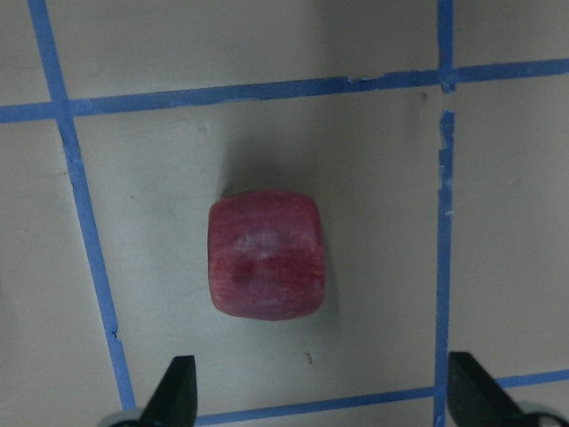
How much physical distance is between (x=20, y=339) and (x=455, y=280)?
314 millimetres

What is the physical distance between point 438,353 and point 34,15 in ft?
1.16

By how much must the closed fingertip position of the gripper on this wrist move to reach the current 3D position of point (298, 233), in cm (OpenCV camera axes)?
(-0.6, -4.8, 5.7)

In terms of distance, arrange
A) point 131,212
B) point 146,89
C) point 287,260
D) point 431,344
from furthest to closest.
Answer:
1. point 431,344
2. point 131,212
3. point 146,89
4. point 287,260

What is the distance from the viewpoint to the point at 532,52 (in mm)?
260

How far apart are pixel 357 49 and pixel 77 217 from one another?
0.21 meters

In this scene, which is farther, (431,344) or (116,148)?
(431,344)

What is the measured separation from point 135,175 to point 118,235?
4.3 centimetres

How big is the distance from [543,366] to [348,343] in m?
0.16

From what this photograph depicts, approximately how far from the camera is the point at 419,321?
310 millimetres

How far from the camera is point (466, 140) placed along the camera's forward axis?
0.27 m

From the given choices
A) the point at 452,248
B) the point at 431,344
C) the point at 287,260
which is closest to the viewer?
the point at 287,260

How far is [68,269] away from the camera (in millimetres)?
277

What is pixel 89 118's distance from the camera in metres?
0.25

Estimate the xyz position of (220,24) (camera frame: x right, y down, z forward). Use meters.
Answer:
(-0.039, -0.112, 0.242)

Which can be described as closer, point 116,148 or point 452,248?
point 116,148

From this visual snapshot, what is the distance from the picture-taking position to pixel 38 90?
24.4 centimetres

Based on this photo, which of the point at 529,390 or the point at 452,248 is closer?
the point at 452,248

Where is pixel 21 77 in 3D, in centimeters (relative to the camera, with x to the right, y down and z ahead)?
(-15.6, -8.1, 24.1)

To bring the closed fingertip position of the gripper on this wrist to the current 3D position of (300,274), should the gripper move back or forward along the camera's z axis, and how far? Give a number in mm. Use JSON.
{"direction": "forward", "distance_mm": 56}

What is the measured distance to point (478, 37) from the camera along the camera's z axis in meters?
0.26

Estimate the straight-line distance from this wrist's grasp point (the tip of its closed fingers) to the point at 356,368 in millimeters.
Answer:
174

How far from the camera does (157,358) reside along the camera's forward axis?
0.991 feet

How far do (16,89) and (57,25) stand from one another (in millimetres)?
45

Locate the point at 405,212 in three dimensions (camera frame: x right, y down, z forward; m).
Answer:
(0.082, -0.002, 0.284)

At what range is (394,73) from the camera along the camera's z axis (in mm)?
257

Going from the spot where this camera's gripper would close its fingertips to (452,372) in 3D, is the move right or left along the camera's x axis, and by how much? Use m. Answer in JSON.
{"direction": "right", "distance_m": 0.044}
